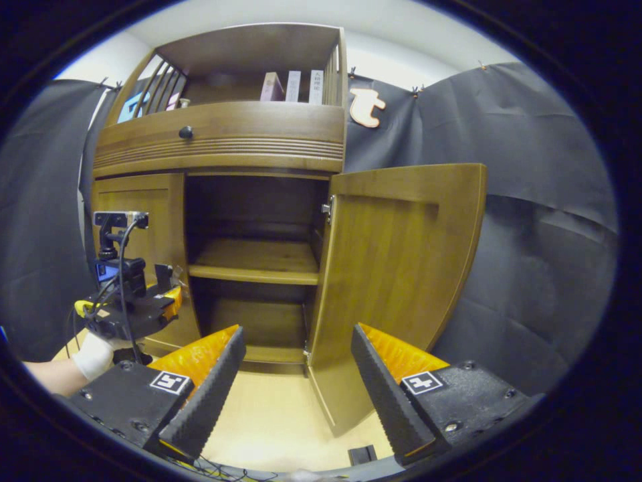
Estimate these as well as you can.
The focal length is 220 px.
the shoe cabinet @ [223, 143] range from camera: 10.4 inches
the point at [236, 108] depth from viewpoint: 9.9 inches
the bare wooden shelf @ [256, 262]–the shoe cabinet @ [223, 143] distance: 10.2 inches
